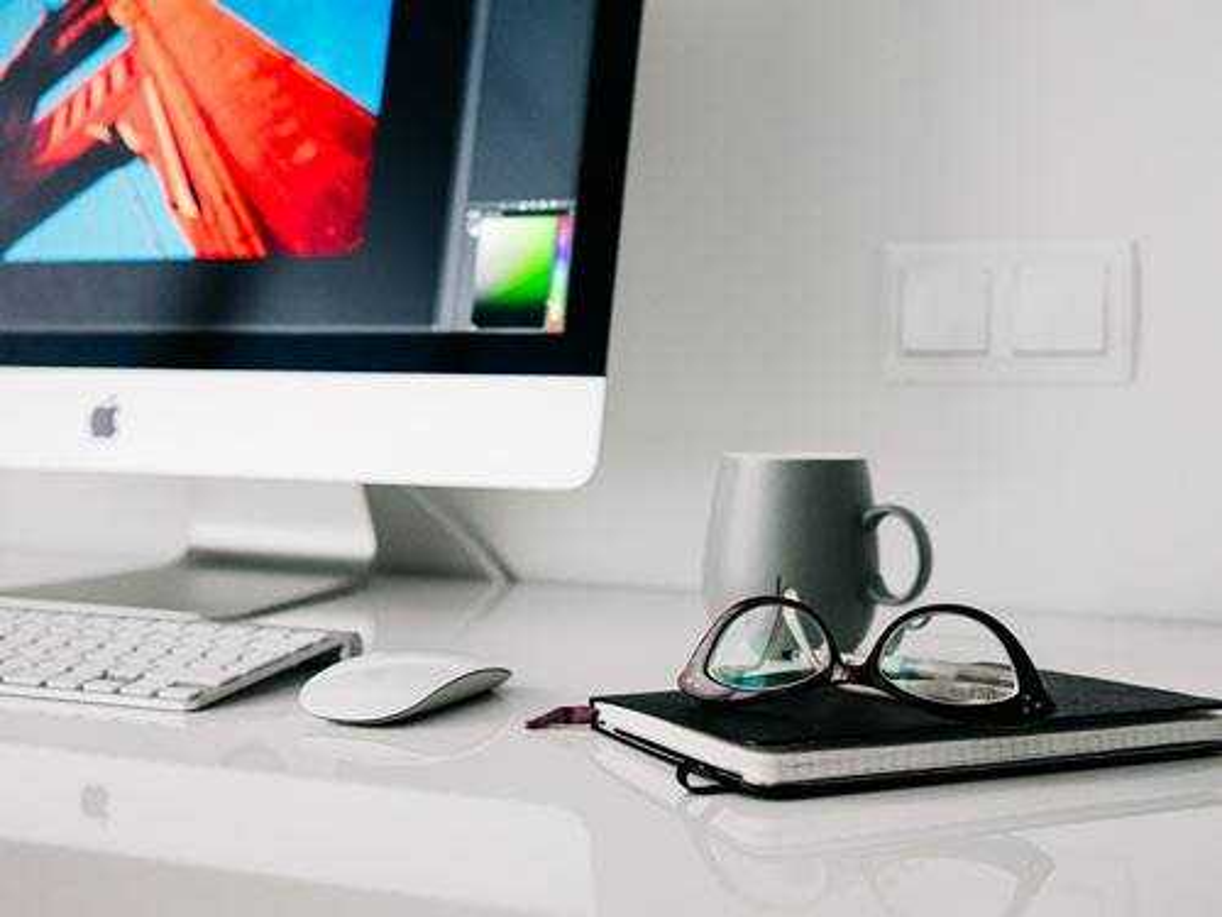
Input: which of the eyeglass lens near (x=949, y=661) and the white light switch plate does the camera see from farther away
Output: the white light switch plate
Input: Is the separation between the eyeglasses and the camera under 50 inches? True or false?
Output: true
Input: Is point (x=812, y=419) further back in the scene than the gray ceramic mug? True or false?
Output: true
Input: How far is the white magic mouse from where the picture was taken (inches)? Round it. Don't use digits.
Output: thirty-six inches
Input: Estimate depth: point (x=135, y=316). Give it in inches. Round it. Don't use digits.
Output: forty-seven inches
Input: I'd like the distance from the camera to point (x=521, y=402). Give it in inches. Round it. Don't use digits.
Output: forty-two inches
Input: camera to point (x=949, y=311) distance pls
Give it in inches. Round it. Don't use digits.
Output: forty-nine inches
